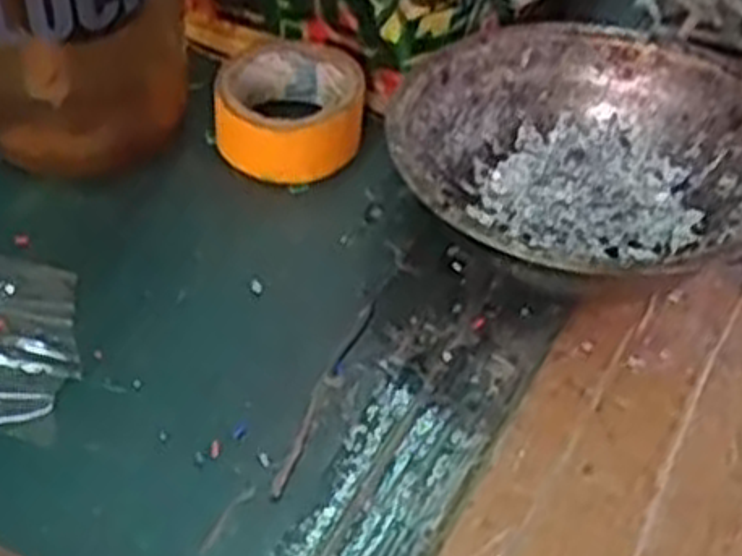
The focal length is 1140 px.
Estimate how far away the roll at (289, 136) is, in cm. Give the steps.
Opposite edges: (213, 113), (364, 113)
Physical size ≈ 5.5 cm
Size in pixels = 364 - 213 = 151 px
Depth = focal length · physical size / size in pixels = 1140 · 5.5 / 151 = 41.5 cm
